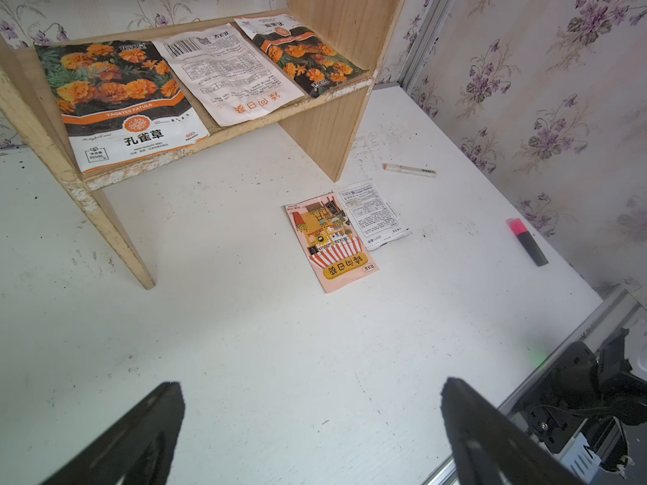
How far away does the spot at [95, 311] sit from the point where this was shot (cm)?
36.2 cm
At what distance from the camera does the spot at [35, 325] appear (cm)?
33.8 cm
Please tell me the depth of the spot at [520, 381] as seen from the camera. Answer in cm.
45.9 cm
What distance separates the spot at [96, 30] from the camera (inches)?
16.2 in
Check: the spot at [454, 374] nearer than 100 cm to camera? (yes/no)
yes
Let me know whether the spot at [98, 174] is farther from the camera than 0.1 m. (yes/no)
yes
